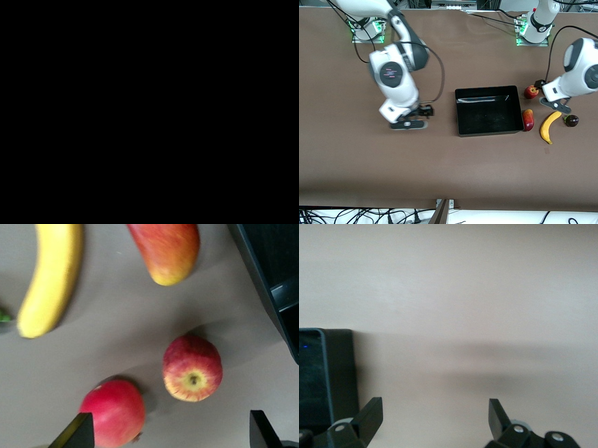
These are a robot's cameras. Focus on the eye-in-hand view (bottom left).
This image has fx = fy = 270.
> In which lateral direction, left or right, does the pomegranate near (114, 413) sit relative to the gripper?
left
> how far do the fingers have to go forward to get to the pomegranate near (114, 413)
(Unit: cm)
13.0
